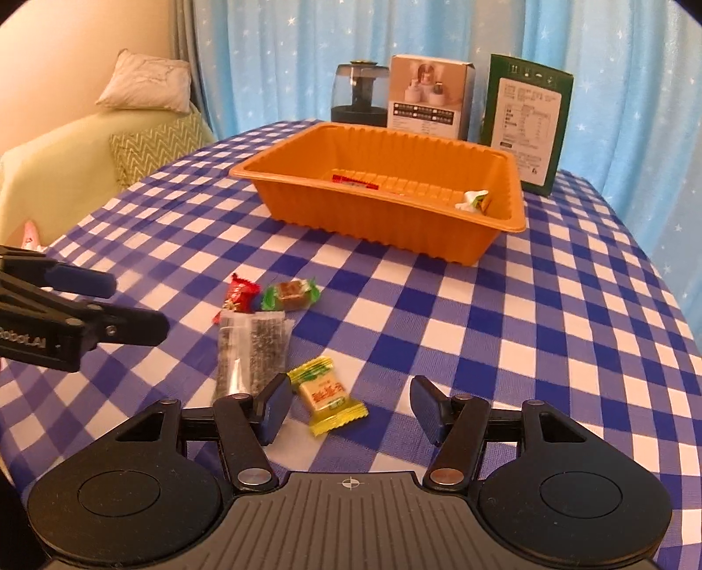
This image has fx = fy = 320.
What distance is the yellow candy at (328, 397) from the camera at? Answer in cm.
17.2 centimetres
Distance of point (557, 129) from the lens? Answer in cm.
35.7 centimetres
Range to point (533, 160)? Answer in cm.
40.2 centimetres
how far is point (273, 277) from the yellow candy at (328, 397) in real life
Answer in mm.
132 millimetres
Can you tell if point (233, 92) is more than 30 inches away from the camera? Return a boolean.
True
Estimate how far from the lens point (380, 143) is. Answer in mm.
404 millimetres
